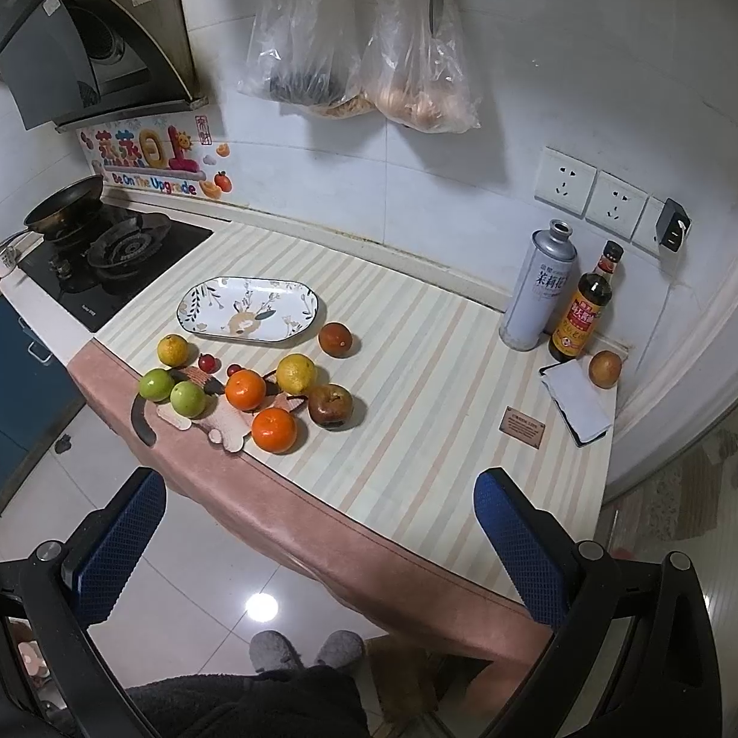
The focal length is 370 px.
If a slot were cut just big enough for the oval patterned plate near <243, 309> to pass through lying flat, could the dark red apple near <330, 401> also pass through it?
yes
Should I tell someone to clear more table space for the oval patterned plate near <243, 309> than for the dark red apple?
yes
